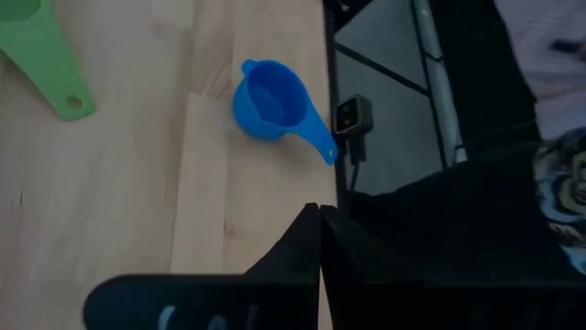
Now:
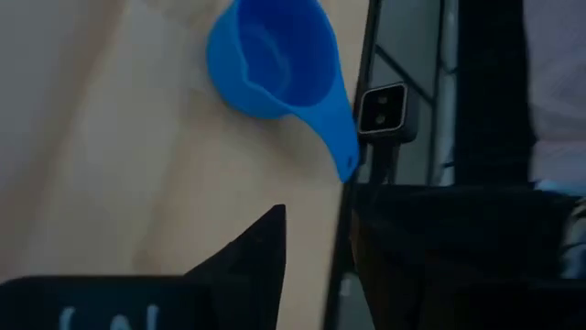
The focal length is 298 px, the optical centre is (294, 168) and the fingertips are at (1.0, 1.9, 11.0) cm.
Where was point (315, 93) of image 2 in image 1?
[298, 116]
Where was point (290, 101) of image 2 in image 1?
[286, 124]
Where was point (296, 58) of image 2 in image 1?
[283, 99]
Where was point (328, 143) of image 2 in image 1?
[313, 144]
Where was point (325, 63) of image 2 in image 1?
[300, 98]
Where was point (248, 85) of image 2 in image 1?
[261, 122]
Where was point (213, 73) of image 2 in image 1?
[240, 121]
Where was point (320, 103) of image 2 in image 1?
[303, 121]
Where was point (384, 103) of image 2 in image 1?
[346, 110]
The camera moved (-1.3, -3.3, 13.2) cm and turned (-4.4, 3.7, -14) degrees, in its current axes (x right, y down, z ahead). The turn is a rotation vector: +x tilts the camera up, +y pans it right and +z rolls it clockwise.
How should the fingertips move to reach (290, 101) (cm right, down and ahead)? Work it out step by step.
In image 1: (286, 124)
Lens distortion: small
Without the rotation = (286, 124) rotated by (4.4, -3.7, 14) degrees = (281, 97)
Disparity in x = 281 - 290 = -9 px, too small to triangulate
Estimated depth ~ 19.9 cm
Right of the camera = (x - centre x) * depth / focal length = (290 - 294) * 19.9 / 298 = -0.3 cm
Down from the camera = (y - centre y) * depth / focal length = (101 - 168) * 19.9 / 298 = -4.5 cm
Offset = (right, down, depth) - fingertips = (-0.3, -4.5, 19.9) - (1.0, 1.9, 11.0) = (-1.3, -6.4, 8.9) cm
Between the fingers? no
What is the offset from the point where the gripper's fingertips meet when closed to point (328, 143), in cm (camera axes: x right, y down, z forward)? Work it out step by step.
In image 1: (313, 144)
Lens distortion: small
Without the rotation = (313, 144) rotated by (4.4, -3.7, 14) degrees = (302, 124)
Disparity in x = 302 - 328 = -26 px
Pixels from centre = 302 - 294 = 8 px
Depth = (focal length * move right - pixels from centre * move ahead) / disparity = (298 * (-1.3) - 8 * 13.2) / (-26) = (-387.4 - 105.6) / (-26) = -493 / (-26) = 19.0 cm
Right of the camera = (x - centre x) * depth / focal length = (328 - 294) * 19.0 / 298 = 2.2 cm
Down from the camera = (y - centre y) * depth / focal length = (143 - 168) * 19.0 / 298 = -1.6 cm
Offset = (right, down, depth) - fingertips = (2.2, -1.6, 19.0) - (1.0, 1.9, 11.0) = (1.2, -3.5, 8.0) cm
Between the fingers? no
